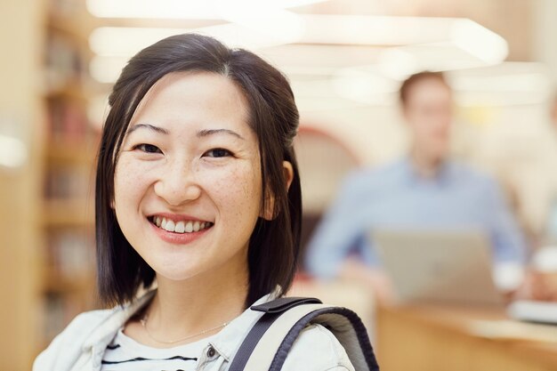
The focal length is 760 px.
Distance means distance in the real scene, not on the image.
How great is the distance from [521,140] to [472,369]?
31.5 ft

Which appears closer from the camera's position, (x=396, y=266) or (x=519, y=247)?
(x=396, y=266)

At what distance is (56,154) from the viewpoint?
4.80m

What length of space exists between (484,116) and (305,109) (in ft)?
9.28

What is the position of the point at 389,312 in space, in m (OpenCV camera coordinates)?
(0.47, 0.54, 3.21)

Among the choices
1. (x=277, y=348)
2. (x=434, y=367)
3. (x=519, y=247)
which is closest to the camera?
(x=277, y=348)

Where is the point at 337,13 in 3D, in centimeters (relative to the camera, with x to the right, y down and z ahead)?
(56, -163, 718)

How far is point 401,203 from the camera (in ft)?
12.2

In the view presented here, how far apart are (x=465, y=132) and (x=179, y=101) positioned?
1063 centimetres

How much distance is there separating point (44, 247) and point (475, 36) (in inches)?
197

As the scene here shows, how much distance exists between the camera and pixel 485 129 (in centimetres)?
1159

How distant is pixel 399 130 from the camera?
41.5ft

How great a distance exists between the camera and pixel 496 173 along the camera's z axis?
11.5 m

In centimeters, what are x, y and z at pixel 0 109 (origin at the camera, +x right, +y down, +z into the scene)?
(-158, -43, 429)

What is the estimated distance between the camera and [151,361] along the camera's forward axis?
1.15m

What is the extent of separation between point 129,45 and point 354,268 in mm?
5405

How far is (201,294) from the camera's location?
119 centimetres

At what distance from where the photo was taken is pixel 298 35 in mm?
7840

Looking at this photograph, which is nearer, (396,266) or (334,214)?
(396,266)

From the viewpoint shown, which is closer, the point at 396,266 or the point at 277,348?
the point at 277,348

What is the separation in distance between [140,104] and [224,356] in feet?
1.29

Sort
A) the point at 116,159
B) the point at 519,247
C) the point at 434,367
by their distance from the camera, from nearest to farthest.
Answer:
the point at 116,159, the point at 434,367, the point at 519,247

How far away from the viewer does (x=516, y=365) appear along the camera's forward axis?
216 cm
